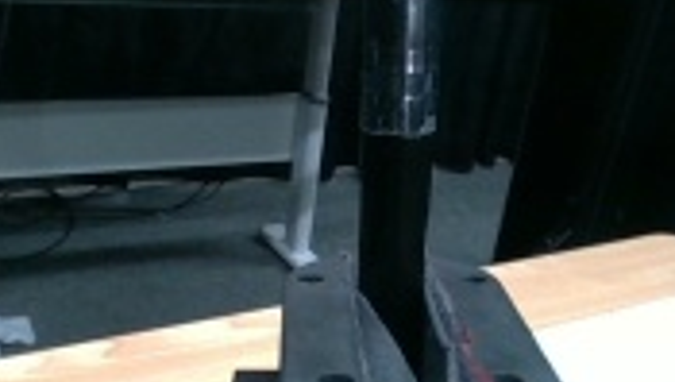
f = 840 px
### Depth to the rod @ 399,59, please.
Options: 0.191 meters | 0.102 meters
0.102 meters

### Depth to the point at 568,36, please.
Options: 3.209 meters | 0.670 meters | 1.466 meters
1.466 meters

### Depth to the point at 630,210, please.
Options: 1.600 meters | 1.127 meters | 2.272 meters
1.600 meters

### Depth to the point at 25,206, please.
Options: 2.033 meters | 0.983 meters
2.033 meters

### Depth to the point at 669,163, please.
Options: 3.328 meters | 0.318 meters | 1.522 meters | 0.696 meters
1.522 meters

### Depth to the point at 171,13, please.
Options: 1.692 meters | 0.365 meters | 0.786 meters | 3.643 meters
1.692 meters

